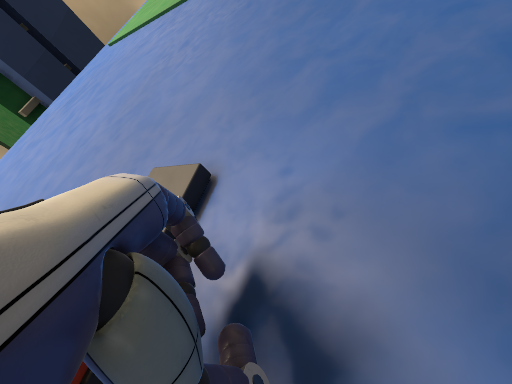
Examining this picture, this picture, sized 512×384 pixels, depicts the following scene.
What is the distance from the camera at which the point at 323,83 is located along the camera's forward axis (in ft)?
0.850

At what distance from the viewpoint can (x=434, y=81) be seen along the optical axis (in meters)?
0.196

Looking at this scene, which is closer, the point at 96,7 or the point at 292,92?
the point at 292,92

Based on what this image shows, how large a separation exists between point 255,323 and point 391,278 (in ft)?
0.251

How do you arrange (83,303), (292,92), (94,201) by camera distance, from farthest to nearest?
(292,92) → (94,201) → (83,303)

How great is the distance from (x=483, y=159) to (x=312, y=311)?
11.8 cm

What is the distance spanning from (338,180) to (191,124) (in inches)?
8.58

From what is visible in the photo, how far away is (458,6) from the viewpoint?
0.742 feet

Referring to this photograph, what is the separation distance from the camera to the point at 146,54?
681 mm

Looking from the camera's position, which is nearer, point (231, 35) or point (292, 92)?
point (292, 92)

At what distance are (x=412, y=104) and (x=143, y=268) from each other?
0.639ft

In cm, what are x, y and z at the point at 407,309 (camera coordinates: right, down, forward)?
(6.8, 5.3, 13.0)

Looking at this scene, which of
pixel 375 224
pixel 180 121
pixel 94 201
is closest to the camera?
pixel 94 201

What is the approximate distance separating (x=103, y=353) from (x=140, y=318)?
0.45 inches

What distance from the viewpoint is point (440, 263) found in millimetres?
133

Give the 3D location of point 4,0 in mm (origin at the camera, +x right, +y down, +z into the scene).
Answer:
(-1384, -1054, 1595)

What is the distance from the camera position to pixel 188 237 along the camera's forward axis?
16.3 cm

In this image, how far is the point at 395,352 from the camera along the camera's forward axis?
12.3cm

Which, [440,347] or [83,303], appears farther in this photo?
[440,347]

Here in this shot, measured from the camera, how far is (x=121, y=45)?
937 millimetres

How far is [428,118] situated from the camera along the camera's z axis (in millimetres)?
182

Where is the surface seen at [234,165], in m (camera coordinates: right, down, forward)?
(-0.019, -0.023, 0.257)

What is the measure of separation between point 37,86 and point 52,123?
47.56 inches
